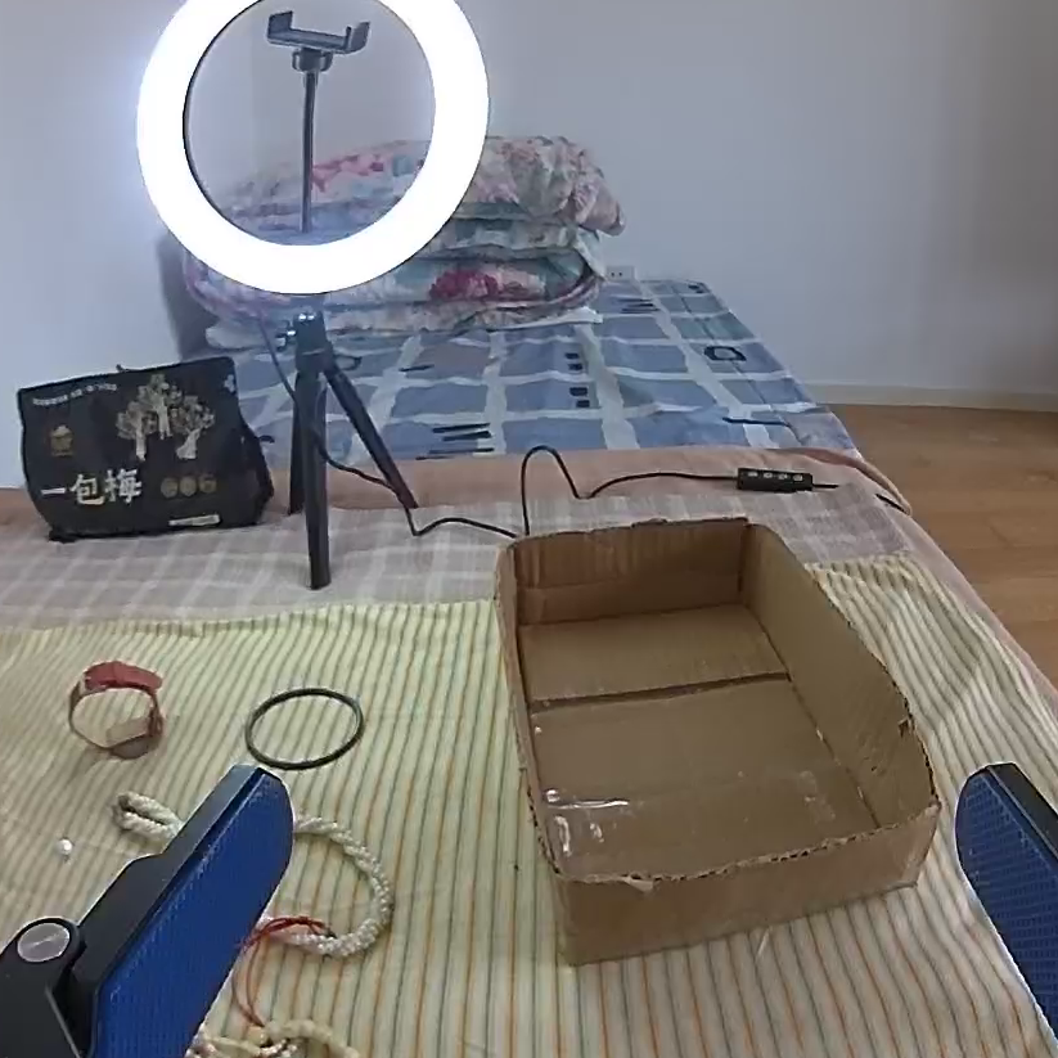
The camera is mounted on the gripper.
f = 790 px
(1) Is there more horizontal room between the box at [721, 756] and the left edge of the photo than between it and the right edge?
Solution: yes
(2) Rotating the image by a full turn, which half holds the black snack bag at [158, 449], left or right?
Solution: left
